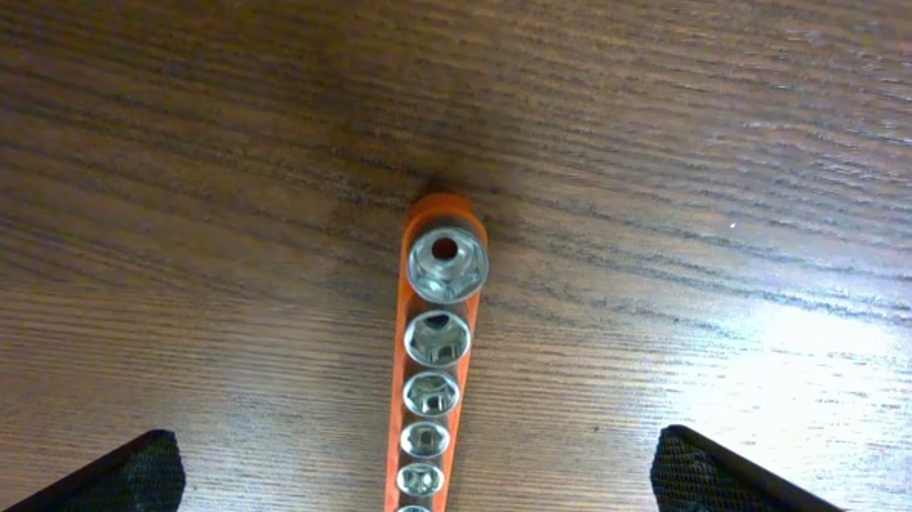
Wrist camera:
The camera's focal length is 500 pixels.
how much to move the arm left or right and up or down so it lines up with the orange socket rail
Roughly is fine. right by 0.01 m and up by 0.04 m
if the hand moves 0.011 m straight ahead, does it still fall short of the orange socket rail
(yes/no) yes
